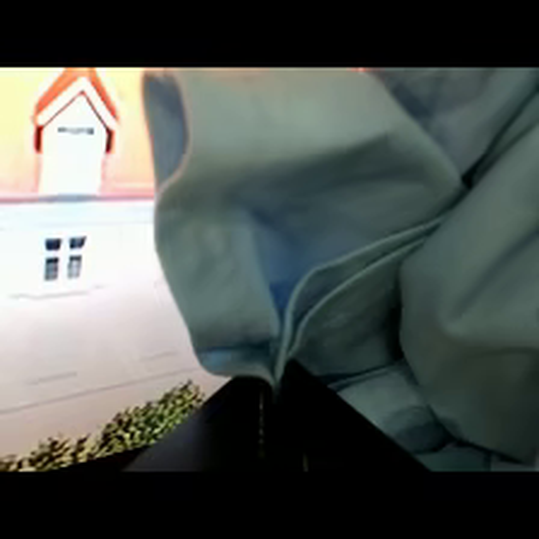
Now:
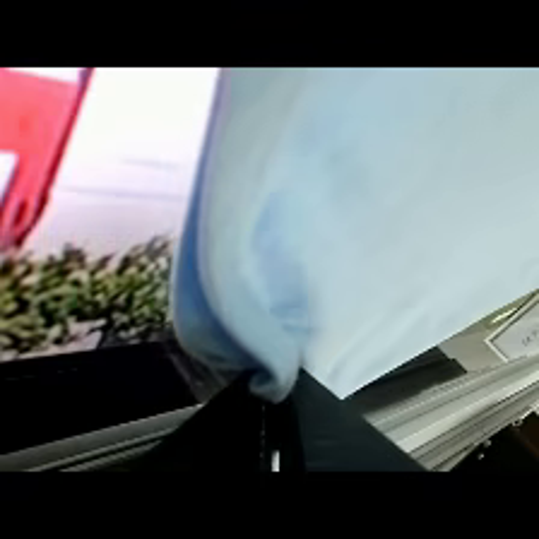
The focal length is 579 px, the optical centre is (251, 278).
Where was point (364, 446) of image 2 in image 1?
on the gripper
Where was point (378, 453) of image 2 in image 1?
on the gripper
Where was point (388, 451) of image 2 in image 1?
on the gripper
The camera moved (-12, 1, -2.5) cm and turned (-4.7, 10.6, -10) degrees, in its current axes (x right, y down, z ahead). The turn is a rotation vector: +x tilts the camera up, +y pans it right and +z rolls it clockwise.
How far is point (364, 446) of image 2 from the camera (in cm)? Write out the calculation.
Same point in image 1: it moves with the camera, so can't triangulate
Depth: about 11.4 cm
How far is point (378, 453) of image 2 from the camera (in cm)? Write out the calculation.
Same point in image 1: it moves with the camera, so can't triangulate
Depth: about 11.1 cm
